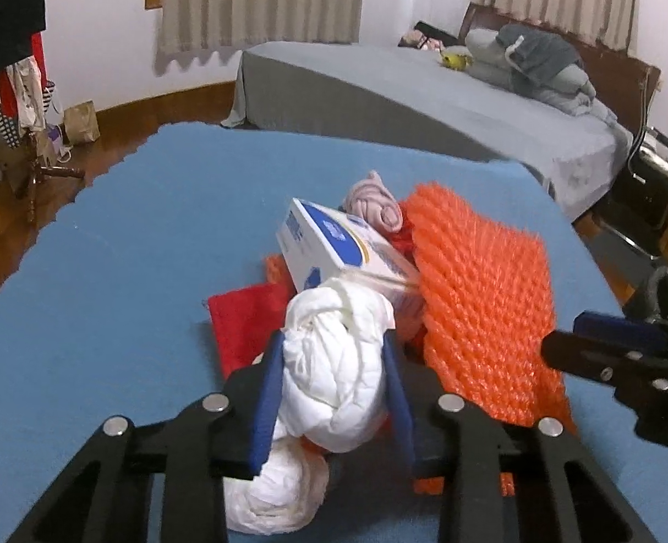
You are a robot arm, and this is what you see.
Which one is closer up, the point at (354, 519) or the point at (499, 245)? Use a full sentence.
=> Looking at the point at (354, 519) and the point at (499, 245), what sits nearer the lens is the point at (354, 519).
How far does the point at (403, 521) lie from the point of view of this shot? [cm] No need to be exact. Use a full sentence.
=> The camera is separated from the point at (403, 521) by 13 cm.
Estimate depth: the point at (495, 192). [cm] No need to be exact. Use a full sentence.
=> The point at (495, 192) lies at roughly 38 cm from the camera.
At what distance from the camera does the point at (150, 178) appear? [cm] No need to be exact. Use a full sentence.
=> The distance between the lens and the point at (150, 178) is 34 cm.
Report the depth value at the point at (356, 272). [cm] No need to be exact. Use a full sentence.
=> The point at (356, 272) sits 14 cm from the camera.
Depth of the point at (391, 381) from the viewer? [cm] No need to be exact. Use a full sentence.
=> The point at (391, 381) appears at a camera distance of 9 cm.
